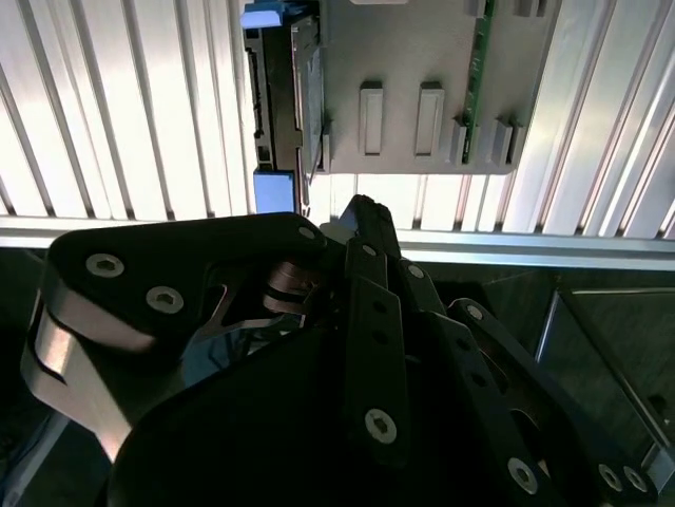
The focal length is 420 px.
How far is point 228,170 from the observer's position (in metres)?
0.38

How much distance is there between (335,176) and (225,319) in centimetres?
28.8

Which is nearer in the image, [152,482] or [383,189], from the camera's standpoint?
[152,482]

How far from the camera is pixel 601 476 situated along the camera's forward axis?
7.9cm

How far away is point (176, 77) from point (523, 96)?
0.28 metres

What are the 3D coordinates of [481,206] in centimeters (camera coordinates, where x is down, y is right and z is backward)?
(-4.2, 13.6, -39.3)

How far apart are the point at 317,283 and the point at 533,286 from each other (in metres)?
1.52

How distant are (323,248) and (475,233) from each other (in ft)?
1.06

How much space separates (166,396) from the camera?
0.238 feet

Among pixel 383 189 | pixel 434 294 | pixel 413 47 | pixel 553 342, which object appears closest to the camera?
pixel 434 294

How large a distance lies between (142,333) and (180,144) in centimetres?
33.4

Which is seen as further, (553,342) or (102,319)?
(553,342)

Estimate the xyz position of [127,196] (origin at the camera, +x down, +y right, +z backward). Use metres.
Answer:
(-0.052, -0.201, -0.399)

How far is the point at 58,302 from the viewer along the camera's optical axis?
74mm

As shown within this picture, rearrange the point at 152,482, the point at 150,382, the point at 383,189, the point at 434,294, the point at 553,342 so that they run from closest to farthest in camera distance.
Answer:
the point at 152,482 → the point at 150,382 → the point at 434,294 → the point at 383,189 → the point at 553,342

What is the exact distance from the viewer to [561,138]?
13.98 inches

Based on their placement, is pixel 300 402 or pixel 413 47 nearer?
pixel 300 402

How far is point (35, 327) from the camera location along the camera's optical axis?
84mm

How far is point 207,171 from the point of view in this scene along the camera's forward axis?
0.38 meters

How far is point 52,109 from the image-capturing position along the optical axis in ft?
1.16

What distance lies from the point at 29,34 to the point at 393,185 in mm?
318

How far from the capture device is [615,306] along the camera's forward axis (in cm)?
134.3

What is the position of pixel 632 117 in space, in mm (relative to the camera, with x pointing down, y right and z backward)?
(-111, 246, -344)
